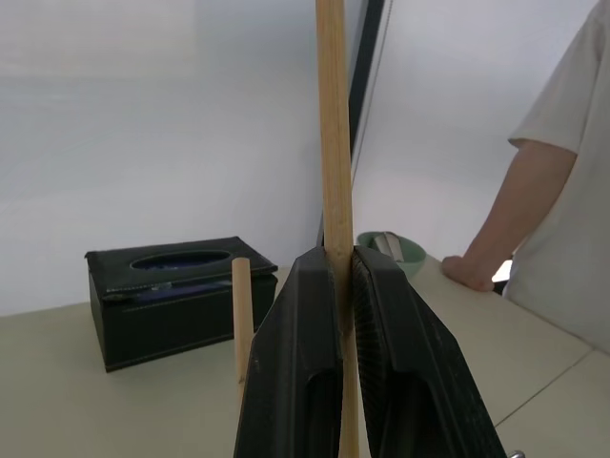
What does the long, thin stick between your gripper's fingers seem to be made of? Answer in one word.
Wood
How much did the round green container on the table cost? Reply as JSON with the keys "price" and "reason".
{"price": null, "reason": "The photo doesn't show what the container cost."}
Say the depth of the spot at (548,109). (Unit: centimetres)
63.9
Which is at a greater distance from the camera, the spot at (594,85) or the spot at (467,380)?
spot at (594,85)
Who is nearer to the camera, the pale green bowl at (411,264) or the black rectangular tissue box at (175,298)?
black rectangular tissue box
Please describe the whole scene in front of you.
Your dark gripper is at a pale tabletop, with a long light-brown stick between its fingers and a shorter stick standing nearby. A black box with an oval opening on top sits to the left, and a green container is farther back. On the right, a person in a light short-sleeved top rests a hand on the table, with a pale wall behind.
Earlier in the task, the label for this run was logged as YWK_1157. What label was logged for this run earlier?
It was YWK_1157.
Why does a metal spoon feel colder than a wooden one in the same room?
Metal conducts heat away from your hand faster than wood does.
